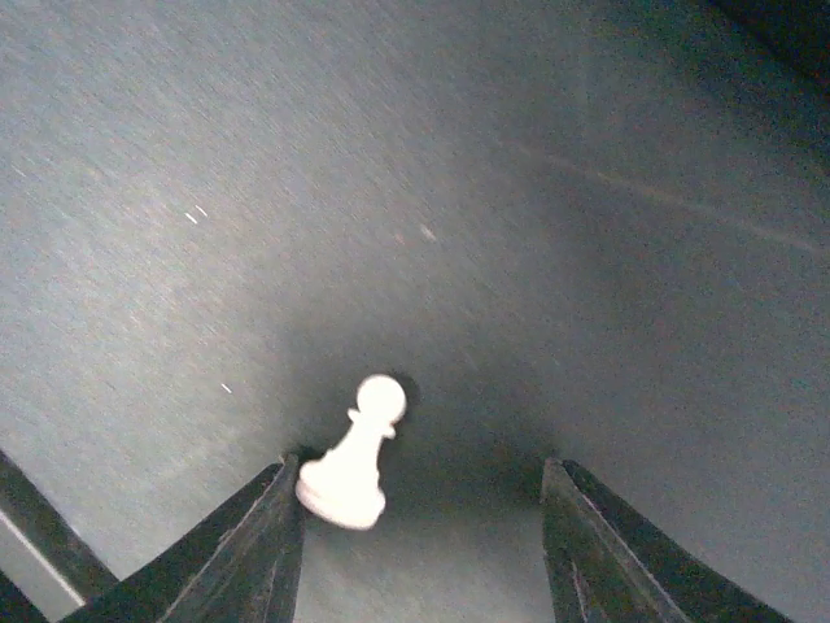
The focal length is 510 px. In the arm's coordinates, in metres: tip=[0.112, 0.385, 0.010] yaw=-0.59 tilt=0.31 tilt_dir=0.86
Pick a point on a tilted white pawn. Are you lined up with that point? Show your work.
Tilted white pawn: at (353, 457)
Going straight down, the gripper lands at: (424, 489)
Error right in the image ≈ -0.013 m
Error up in the image ≈ 0.007 m
Image right, in the arm's axes = (cos(yaw), sin(yaw)) = (cos(-0.59), sin(-0.59)) = (0.831, -0.556)
Image up, in the arm's axes = (-sin(yaw), cos(yaw)) = (0.556, 0.831)
Move = error right · image right + error up · image up = -0.013 · (0.831, -0.556) + 0.007 · (0.556, 0.831) = (-0.007, 0.013) m
Goal = tip + move = (0.112, 0.385) + (-0.007, 0.013) = (0.105, 0.398) m
Length of the move = √((-0.007)² + 0.013²) = 0.015 m
Lined up (within 0.02 m)? 0.015 < 0.02, so yes
